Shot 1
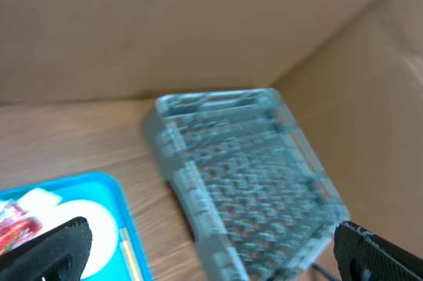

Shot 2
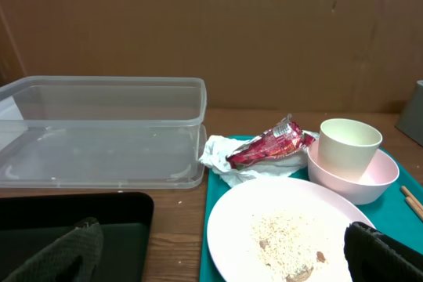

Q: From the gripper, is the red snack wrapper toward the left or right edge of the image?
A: right
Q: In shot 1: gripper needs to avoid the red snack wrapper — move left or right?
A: right
